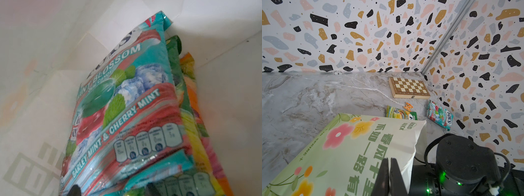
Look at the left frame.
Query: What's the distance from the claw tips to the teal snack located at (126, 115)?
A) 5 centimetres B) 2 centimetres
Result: A)
